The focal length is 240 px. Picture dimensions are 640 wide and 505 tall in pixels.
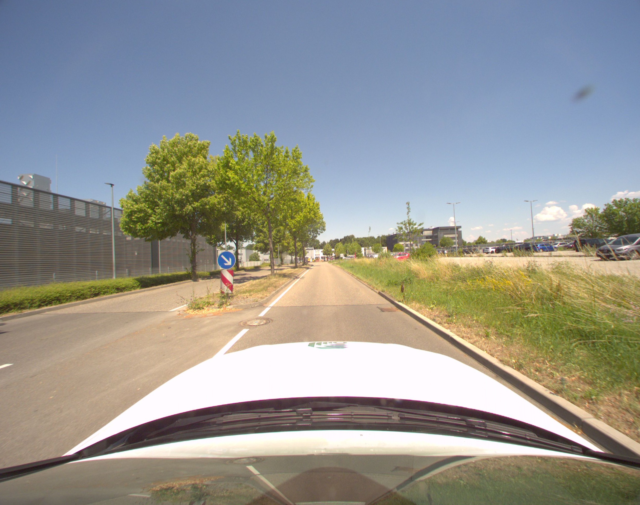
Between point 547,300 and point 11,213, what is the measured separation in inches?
1113

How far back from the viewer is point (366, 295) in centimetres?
864

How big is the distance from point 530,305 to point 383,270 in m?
10.8

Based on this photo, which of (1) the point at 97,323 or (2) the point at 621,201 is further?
(2) the point at 621,201

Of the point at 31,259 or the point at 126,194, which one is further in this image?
the point at 31,259

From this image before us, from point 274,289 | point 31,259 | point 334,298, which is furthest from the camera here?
point 31,259

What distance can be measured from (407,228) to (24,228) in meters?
26.8

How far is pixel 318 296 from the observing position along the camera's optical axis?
8817 mm

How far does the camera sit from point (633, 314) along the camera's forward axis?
11.9ft

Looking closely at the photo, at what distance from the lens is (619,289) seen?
425cm

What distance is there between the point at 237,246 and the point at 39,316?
20178 mm

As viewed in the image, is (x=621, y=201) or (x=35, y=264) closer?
(x=35, y=264)

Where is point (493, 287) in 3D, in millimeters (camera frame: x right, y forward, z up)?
(4557, 6453, -967)

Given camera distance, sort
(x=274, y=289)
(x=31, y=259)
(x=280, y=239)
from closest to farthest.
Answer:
(x=274, y=289) → (x=31, y=259) → (x=280, y=239)

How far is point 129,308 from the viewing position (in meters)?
7.72

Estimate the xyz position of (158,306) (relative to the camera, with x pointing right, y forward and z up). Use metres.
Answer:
(-5.47, 7.90, -1.80)

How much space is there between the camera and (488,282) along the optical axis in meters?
6.55

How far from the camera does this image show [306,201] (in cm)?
2574

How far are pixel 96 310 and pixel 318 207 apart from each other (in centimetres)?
2298

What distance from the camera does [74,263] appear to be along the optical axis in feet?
66.3

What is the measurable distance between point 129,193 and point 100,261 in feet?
37.9

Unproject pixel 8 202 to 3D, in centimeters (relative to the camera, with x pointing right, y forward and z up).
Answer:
(-2116, 1603, 322)

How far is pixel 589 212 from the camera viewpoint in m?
52.3
